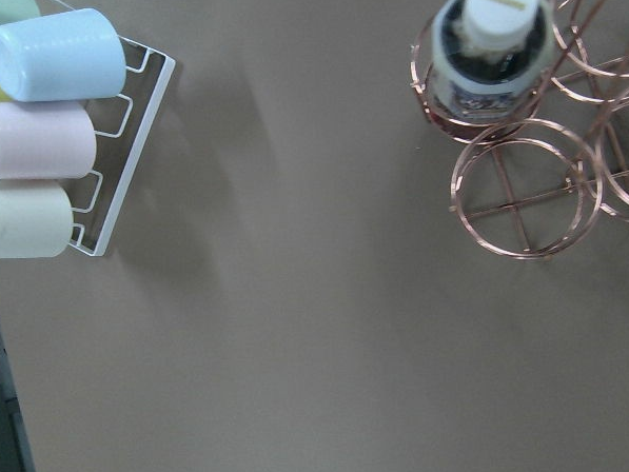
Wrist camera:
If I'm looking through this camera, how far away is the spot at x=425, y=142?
Around 0.428 m.
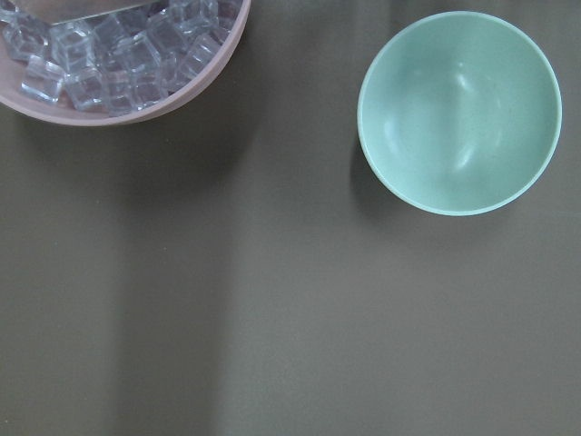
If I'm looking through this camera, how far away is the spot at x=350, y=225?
Around 0.339 m.
